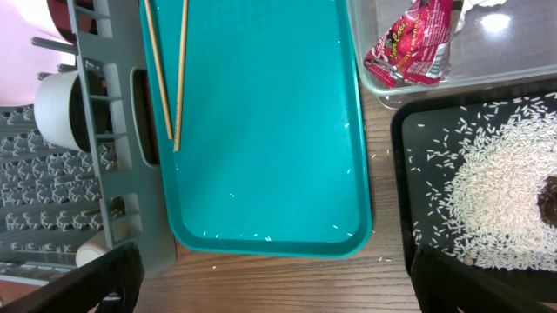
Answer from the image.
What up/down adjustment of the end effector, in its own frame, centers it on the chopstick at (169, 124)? It's 6.4cm down in the gripper's frame.
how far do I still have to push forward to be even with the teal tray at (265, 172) The teal tray at (265, 172) is 26.1cm ahead.
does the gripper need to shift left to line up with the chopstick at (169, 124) yes
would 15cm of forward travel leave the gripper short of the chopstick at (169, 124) yes
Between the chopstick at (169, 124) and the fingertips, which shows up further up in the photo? In the photo, the chopstick at (169, 124) appears further up.
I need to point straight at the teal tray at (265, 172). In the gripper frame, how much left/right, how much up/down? It's 1.5cm left and 10.6cm down.
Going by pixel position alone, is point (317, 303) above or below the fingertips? In the picture, point (317, 303) is below the fingertips.
